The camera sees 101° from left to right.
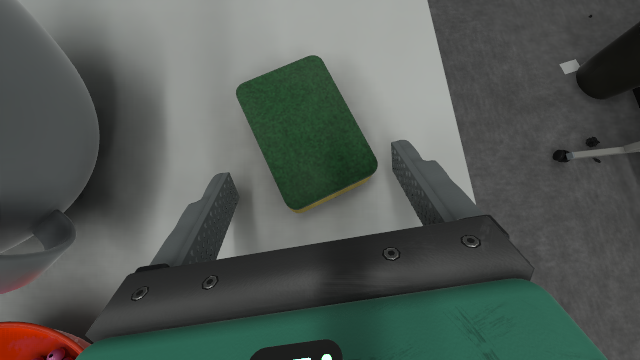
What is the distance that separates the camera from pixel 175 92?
212 millimetres

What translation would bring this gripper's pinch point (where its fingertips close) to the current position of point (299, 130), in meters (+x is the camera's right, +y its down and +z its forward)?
(-0.008, -0.027, 0.008)

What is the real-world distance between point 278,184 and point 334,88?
75 millimetres

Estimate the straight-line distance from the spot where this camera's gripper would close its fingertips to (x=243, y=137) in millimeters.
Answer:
72

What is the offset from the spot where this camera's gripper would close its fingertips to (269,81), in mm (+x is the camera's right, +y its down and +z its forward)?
(-29, -61, 15)

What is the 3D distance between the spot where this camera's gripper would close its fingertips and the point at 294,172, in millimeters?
11

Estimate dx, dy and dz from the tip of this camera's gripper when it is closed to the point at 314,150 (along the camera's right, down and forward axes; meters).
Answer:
(0.002, -0.013, 0.005)

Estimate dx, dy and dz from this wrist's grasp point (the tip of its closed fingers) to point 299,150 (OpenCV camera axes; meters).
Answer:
(-0.008, -0.013, 0.005)

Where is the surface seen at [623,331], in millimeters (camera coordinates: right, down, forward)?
(1001, 500, 873)

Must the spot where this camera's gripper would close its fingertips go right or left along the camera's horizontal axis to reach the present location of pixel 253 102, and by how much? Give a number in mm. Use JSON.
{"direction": "left", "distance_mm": 39}

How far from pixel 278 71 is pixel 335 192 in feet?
0.30

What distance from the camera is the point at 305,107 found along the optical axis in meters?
0.18

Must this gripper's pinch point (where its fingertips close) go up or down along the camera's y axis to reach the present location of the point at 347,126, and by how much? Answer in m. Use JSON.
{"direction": "up", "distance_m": 0.029}

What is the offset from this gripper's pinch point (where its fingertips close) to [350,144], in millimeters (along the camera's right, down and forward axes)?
(25, -17, 6)

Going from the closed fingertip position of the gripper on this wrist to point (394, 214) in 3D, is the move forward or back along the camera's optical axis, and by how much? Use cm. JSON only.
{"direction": "forward", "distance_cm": 2.9}

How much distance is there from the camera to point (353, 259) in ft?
0.23

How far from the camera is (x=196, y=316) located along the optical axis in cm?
6.5

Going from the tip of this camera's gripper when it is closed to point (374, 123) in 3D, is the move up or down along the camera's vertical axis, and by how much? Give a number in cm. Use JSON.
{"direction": "up", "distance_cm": 3.9}

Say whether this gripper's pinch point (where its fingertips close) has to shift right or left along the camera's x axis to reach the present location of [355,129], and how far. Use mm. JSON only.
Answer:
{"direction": "right", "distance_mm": 28}

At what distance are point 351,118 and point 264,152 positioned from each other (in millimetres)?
61
